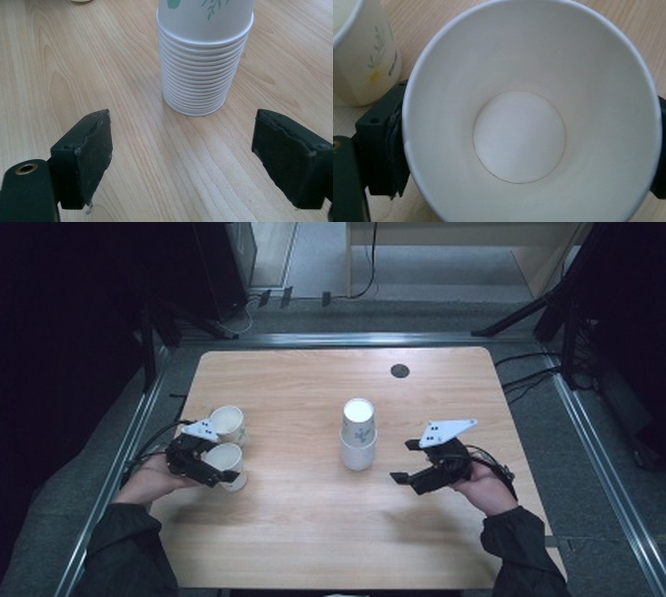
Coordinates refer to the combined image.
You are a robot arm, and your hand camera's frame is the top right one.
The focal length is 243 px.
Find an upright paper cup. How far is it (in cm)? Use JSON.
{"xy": [532, 116], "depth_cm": 12.8}
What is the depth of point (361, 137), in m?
0.066
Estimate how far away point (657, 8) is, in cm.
17.9
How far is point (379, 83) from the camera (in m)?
0.121
